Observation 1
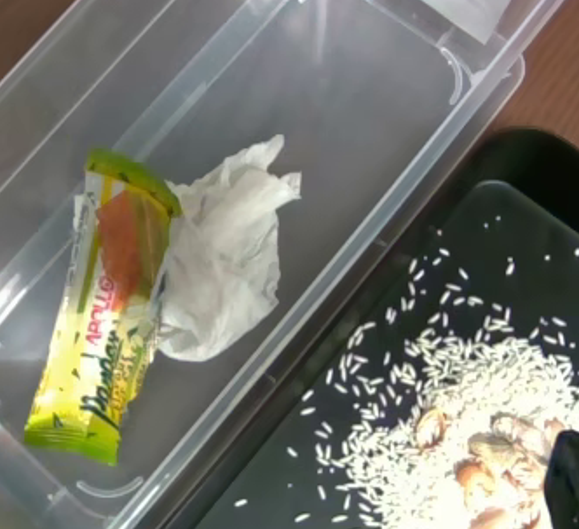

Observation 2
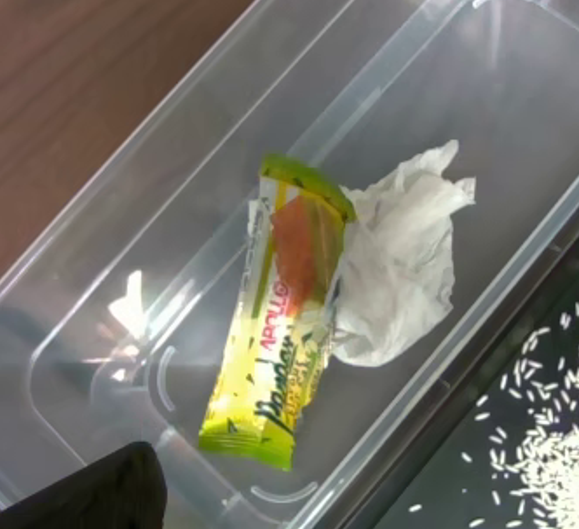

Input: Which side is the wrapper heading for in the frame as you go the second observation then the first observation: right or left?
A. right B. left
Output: B
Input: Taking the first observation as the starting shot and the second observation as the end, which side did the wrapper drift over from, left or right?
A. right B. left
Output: B
